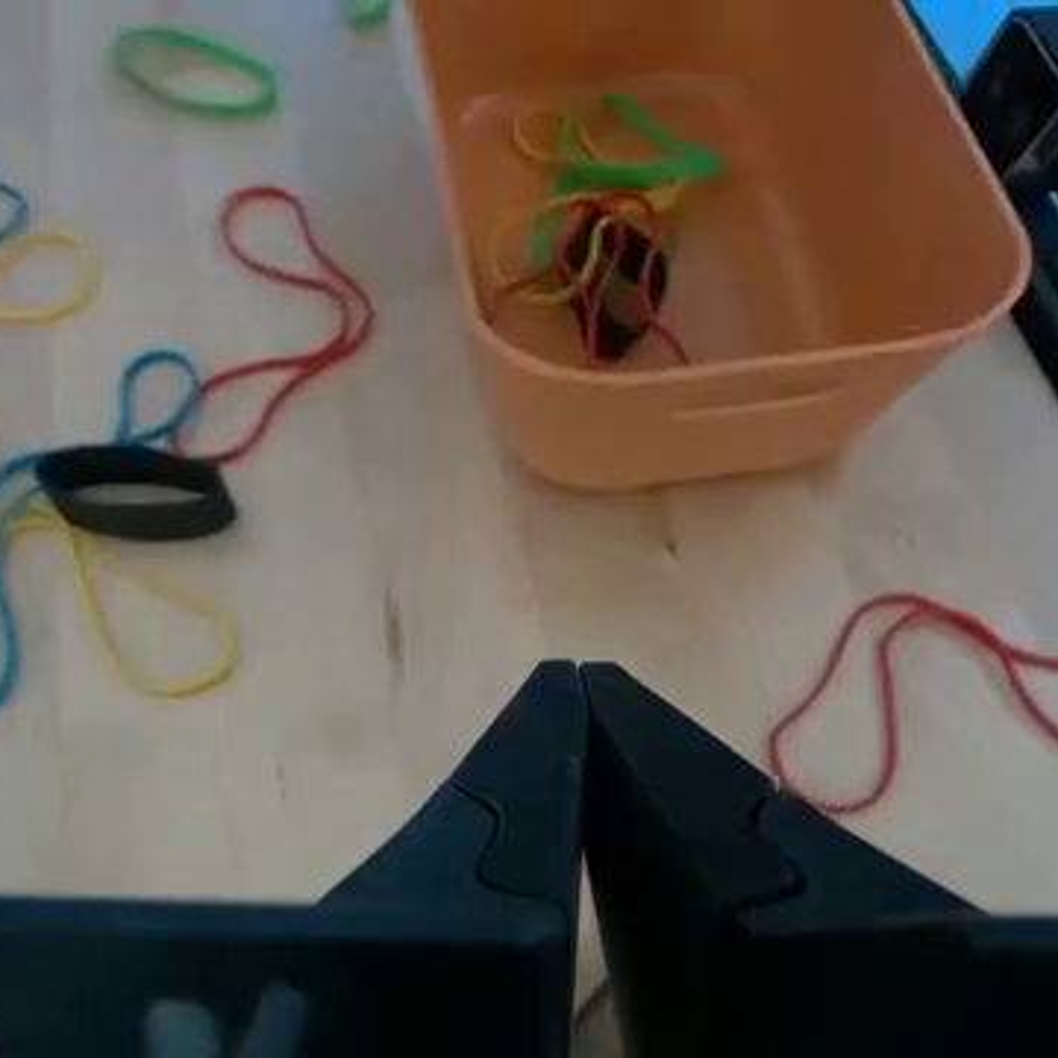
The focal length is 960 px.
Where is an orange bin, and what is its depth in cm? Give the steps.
Position in the image: (850, 260)
Opposite edges: (463, 259), (983, 163)
Span in the image = sqrt((983 - 463)^2 + (259 - 163)^2) = 529 px
Actual span: about 16.3 cm
Depth = focal length * actual span / span in the image = 960 * 16.3 / 529 = 29.6 cm
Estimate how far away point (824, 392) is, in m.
0.24
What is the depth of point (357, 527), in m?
0.29
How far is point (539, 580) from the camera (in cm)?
28.7
